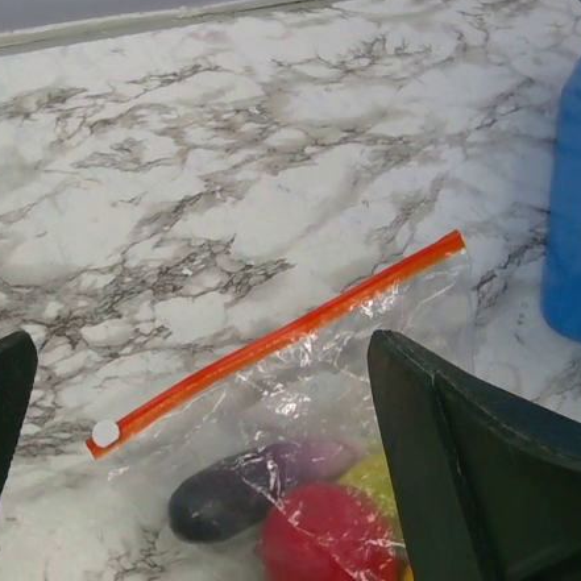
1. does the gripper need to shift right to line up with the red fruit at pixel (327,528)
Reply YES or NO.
YES
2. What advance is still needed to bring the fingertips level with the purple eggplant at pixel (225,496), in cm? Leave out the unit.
3.0
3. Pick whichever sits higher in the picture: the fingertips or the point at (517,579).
the fingertips
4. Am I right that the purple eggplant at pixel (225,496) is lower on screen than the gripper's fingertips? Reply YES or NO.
YES
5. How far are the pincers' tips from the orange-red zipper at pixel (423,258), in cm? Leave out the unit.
25.0
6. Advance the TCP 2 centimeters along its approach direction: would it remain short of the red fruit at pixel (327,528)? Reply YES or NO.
NO
